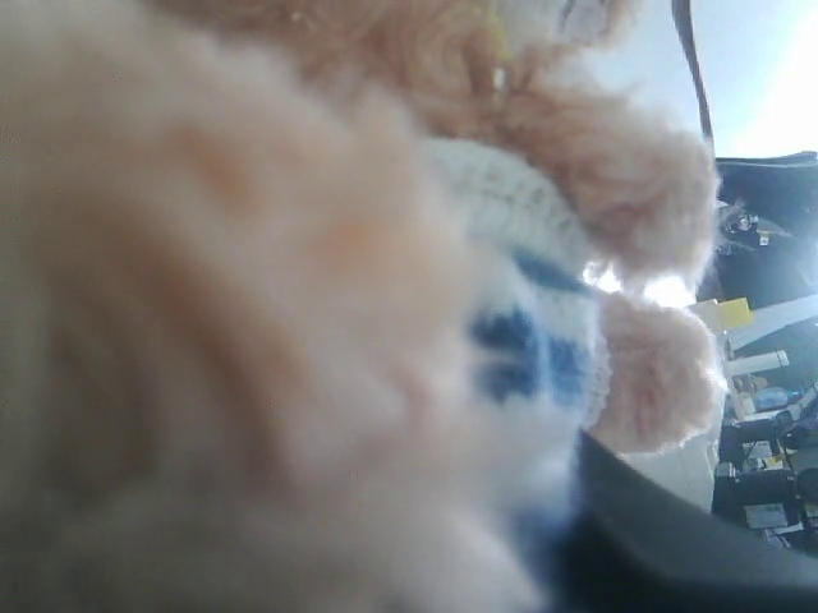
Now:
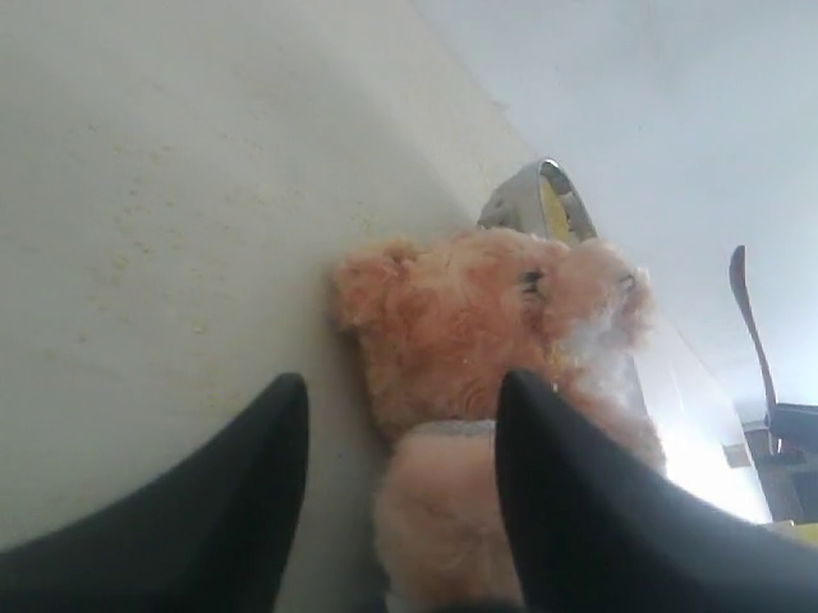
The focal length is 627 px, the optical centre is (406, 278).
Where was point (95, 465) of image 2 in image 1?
out of view
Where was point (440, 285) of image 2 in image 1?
out of view
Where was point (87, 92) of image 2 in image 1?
out of view
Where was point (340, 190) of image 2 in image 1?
out of view
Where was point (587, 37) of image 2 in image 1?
out of view
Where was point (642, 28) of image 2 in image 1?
out of view
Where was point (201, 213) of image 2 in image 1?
out of view
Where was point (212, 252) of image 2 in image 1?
out of view
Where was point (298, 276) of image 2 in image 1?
out of view
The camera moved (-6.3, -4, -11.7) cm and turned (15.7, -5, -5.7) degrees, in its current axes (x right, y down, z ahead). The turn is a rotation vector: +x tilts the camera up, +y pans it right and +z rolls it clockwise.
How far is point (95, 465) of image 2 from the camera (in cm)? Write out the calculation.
In image 1: out of view, so can't triangulate
Depth ≈ 15.8 cm
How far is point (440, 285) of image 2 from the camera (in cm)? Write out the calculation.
In image 1: out of view, so can't triangulate
Depth ≈ 24.0 cm
